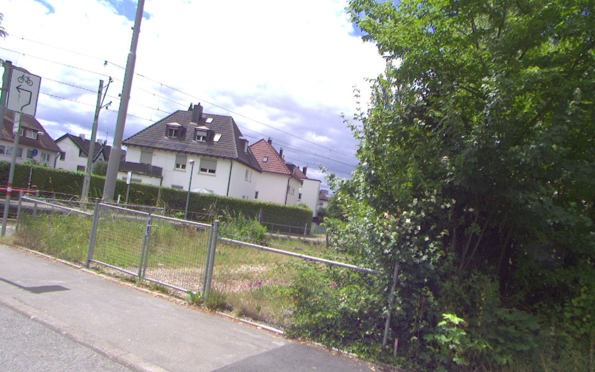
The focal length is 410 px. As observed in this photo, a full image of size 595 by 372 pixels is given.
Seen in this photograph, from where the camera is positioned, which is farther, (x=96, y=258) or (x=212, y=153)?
(x=212, y=153)

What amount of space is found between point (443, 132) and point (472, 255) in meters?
1.65

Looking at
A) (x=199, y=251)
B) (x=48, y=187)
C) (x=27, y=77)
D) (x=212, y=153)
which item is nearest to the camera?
(x=27, y=77)

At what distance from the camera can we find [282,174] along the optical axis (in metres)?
55.6

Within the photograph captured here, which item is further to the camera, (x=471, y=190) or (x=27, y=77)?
(x=27, y=77)

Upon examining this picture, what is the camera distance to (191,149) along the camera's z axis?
4136 cm

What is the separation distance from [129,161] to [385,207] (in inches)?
1640

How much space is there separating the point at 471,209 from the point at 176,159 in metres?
39.8

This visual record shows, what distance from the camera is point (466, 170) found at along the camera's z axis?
163 inches

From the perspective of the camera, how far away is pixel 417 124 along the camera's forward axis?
4961mm

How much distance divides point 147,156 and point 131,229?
34.1 m

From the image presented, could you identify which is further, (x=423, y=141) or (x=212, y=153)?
(x=212, y=153)

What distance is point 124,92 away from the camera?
1362cm

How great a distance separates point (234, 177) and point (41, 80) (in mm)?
34450

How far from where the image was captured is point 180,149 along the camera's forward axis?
4140 cm

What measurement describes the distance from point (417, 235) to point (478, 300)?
0.92 meters

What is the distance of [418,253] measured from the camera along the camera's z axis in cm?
457

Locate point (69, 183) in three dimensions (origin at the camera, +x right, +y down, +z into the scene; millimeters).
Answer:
(-13838, -133, 25623)

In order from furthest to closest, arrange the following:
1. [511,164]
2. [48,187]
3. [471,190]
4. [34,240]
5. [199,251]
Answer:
[48,187], [199,251], [34,240], [471,190], [511,164]

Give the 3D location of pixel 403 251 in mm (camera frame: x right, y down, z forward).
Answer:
(1148, 681, 4380)

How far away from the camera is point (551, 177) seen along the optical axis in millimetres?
4367

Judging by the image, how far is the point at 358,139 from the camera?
485 centimetres

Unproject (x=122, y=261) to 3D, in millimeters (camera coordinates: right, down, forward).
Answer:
(-3302, 1385, 7833)
